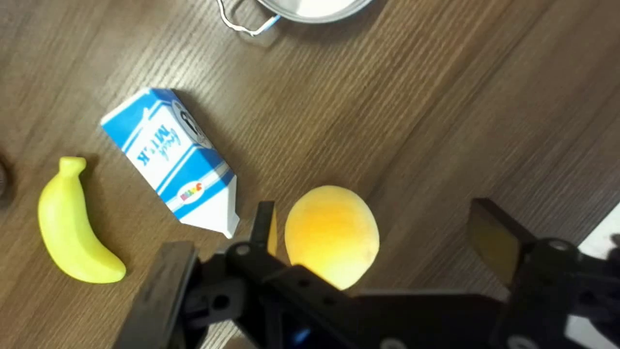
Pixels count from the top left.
The overall length of the blue-and-white milk carton seen at (169, 155) works out to 0.10 m.
The range from the camera to the plushy seen at (332, 234) is 0.21 m.
The span of the blue-and-white milk carton seen at (169, 155) from edge to edge is 0.05 m.
The distance between the lens and the blue-and-white milk carton seen at (169, 155) is 0.22 m.
